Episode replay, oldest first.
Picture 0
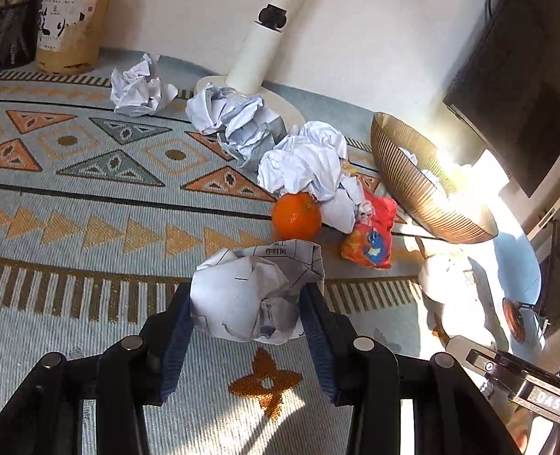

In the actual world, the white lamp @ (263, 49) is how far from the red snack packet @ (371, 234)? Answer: Approximately 0.267 meters.
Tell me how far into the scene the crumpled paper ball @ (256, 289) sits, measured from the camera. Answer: About 0.105 meters.
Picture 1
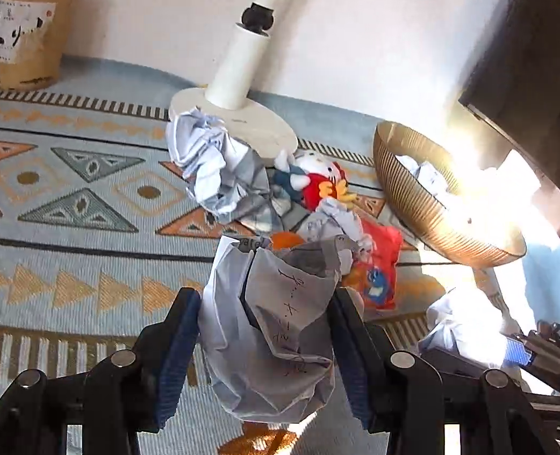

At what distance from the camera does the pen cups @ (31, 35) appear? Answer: Maybe 0.221 meters.
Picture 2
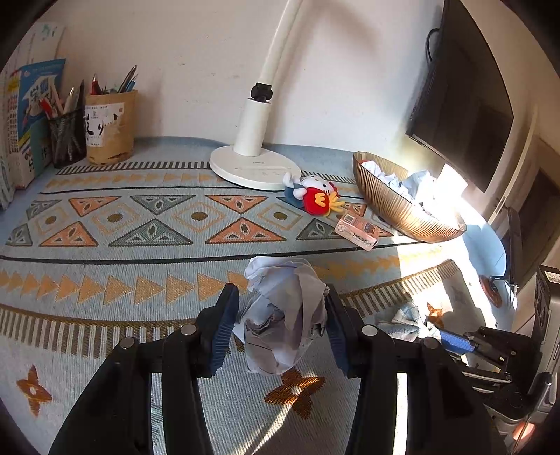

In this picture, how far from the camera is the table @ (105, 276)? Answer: Depth: 0.136 meters.
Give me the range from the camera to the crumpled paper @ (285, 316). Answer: Maybe 0.086 meters.
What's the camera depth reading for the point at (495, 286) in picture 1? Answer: 0.400 meters, roughly.
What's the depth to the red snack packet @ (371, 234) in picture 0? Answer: About 0.242 meters.
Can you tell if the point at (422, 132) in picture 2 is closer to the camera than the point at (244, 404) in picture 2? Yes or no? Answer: no
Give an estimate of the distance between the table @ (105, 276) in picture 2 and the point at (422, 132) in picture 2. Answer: Looks like 0.652 meters.
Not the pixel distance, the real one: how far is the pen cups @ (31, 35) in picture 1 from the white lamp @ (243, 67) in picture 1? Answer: Straight line: 0.246 meters.
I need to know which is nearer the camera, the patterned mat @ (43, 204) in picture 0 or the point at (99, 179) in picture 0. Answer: Going with the patterned mat @ (43, 204) in picture 0.
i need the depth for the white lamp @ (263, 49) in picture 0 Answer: It's about 0.314 meters away.
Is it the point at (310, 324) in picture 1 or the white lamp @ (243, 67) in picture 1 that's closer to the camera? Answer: That's the point at (310, 324) in picture 1.
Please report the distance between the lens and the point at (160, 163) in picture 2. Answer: 0.303 meters from the camera.
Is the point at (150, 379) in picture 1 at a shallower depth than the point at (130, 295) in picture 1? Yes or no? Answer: yes
